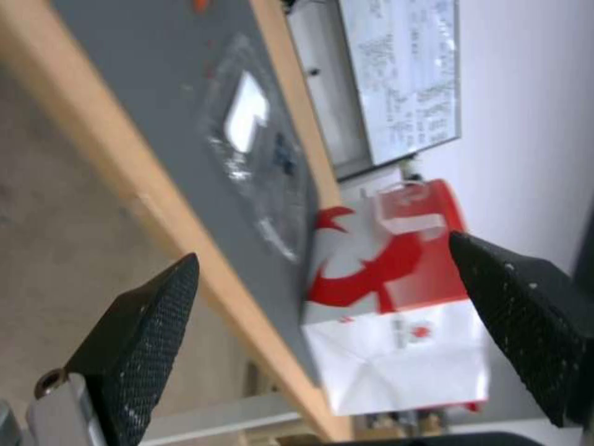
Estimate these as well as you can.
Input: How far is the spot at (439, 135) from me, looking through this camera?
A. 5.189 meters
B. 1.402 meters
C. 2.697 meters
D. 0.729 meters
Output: C
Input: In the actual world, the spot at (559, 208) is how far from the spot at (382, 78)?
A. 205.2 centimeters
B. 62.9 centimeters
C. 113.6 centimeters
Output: A
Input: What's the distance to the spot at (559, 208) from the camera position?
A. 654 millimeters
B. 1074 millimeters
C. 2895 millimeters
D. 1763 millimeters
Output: C
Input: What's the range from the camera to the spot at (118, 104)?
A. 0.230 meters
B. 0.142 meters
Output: A
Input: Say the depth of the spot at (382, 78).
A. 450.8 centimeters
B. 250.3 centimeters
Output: B
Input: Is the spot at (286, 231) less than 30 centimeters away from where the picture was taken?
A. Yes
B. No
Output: B
